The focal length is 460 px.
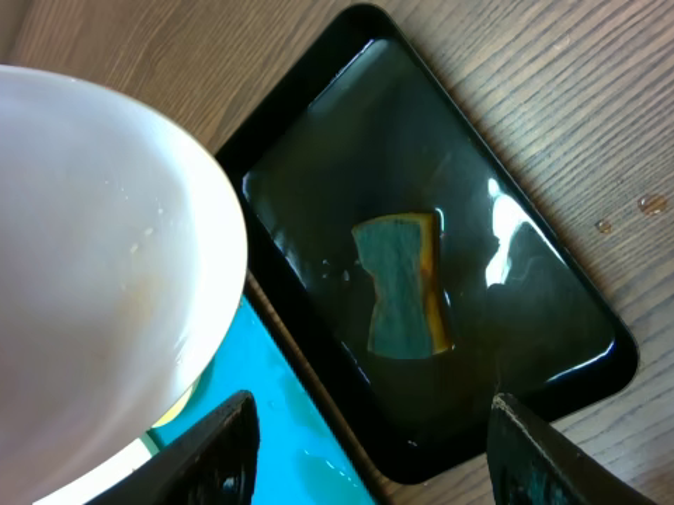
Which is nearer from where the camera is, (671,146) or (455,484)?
(671,146)

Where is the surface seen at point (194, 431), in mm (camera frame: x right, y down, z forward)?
(-23, 29, 77)

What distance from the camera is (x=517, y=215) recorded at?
0.907 ft

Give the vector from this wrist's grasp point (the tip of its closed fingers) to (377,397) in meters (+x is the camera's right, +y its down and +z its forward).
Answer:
(0.024, 0.075, 0.247)

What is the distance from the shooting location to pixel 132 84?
1.412 feet

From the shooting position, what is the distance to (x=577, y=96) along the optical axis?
253 millimetres

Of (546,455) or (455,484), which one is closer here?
(546,455)

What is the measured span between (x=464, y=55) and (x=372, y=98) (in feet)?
0.22

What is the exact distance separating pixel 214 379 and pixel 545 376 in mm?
288

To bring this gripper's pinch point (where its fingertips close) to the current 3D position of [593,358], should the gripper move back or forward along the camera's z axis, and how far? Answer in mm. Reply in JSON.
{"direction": "forward", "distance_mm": 172}

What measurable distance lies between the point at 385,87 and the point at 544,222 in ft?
0.45

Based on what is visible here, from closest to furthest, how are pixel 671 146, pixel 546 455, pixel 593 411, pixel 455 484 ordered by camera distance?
pixel 546 455
pixel 671 146
pixel 593 411
pixel 455 484

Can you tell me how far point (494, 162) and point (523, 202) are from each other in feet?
0.10

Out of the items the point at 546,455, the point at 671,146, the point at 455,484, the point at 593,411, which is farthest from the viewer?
the point at 455,484

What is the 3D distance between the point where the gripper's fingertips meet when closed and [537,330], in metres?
0.22

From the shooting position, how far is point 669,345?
248mm

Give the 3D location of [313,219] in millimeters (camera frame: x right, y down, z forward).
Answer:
(-17, -25, 348)

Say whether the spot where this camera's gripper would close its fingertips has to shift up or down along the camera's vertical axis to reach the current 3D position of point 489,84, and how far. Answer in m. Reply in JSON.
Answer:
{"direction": "up", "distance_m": 0.139}

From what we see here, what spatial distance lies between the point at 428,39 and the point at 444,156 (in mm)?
76

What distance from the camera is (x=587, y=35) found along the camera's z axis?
0.808ft

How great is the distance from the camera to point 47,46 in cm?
48.1

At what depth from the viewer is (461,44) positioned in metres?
0.28

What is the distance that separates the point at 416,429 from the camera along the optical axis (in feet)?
1.09

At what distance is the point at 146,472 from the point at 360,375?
0.957ft

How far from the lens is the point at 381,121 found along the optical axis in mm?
311

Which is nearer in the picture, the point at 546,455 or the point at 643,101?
the point at 546,455

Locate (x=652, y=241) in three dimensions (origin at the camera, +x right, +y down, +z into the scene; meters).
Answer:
(0.179, -0.006, 0.245)
